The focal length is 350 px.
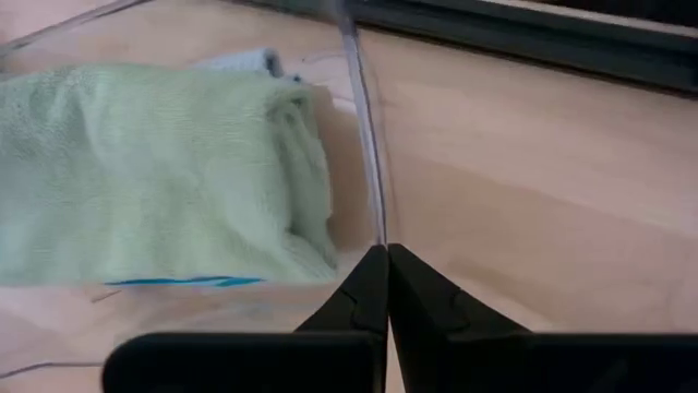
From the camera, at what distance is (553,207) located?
0.179 metres

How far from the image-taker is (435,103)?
0.606 feet

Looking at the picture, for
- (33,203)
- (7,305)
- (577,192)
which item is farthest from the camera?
(7,305)

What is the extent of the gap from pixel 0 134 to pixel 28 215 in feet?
0.155

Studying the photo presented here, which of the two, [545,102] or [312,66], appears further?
[312,66]

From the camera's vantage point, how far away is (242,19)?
20.1 cm

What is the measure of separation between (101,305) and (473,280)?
25.5 centimetres

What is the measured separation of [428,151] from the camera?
189 mm

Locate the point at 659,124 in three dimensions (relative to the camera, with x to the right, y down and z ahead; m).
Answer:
(0.146, -0.034, 0.164)

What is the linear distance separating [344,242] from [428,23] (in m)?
0.124

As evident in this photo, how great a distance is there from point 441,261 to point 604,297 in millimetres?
84

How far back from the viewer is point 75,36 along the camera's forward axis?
0.228 m

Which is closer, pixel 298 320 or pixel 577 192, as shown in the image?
pixel 577 192

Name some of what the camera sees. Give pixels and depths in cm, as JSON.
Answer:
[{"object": "folded sage green towel", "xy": [153, 164], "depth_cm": 17.8}]

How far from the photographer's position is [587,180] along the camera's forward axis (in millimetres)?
174

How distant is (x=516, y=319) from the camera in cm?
19.1

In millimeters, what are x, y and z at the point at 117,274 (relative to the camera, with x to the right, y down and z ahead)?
(-127, 42, 192)

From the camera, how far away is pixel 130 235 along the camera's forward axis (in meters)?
0.189
